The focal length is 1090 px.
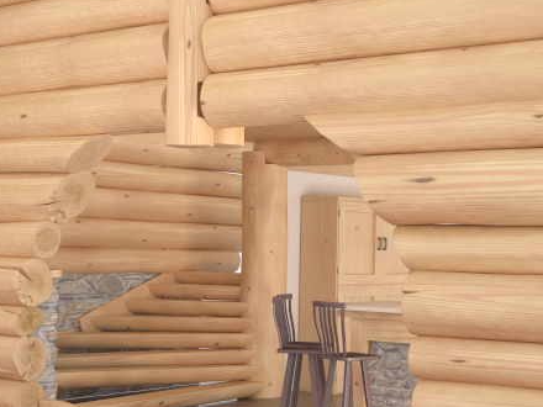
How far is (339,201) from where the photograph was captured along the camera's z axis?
13279 mm

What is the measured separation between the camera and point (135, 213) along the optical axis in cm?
1322

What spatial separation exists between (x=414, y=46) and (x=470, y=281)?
1.75 m

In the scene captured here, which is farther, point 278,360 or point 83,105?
point 278,360

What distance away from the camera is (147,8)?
9564mm

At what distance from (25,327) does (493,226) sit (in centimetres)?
504

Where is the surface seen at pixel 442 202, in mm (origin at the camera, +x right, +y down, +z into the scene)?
(1164, -5, 7397)

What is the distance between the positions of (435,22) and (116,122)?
3.32m

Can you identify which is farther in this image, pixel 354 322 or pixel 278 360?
pixel 278 360

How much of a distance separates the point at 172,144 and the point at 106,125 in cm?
101

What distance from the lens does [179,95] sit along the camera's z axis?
9.04 metres

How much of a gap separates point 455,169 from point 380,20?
129 cm

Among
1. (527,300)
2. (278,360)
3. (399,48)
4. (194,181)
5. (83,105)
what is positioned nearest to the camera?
(527,300)

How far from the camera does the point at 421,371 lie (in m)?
7.51

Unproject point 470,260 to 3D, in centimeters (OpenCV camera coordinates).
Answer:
(136, 39, 740)

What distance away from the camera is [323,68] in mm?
8234

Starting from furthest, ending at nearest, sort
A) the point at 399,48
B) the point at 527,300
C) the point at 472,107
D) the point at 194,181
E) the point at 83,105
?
the point at 194,181
the point at 83,105
the point at 399,48
the point at 472,107
the point at 527,300

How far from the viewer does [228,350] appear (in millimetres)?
12689

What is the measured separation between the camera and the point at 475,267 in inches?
291

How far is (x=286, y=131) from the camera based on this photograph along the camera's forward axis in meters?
12.0

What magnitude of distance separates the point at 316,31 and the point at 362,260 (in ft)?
19.2

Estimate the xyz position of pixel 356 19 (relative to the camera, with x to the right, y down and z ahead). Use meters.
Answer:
(0.62, -1.34, 8.00)

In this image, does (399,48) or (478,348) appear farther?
(399,48)
